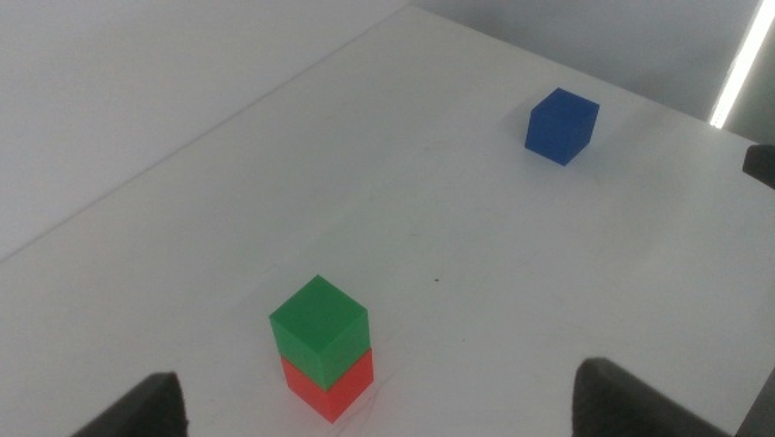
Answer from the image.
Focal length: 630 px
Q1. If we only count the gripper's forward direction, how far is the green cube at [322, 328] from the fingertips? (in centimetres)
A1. around 30 cm

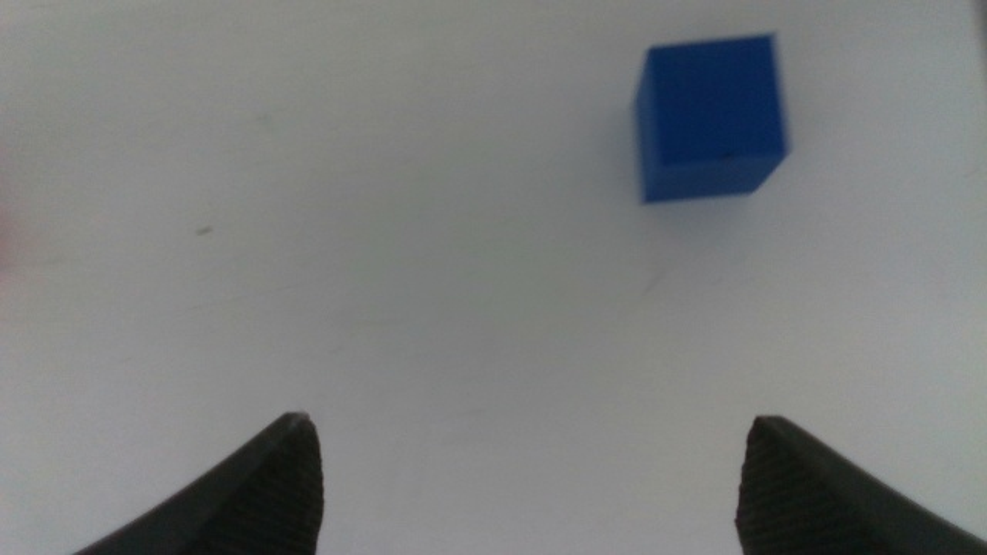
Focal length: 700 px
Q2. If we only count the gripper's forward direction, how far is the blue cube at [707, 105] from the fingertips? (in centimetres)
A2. around 18 cm

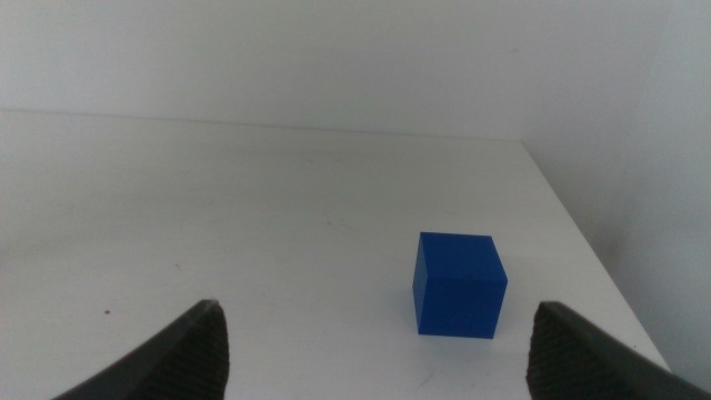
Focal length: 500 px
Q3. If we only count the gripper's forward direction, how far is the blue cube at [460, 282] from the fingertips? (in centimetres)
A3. around 18 cm

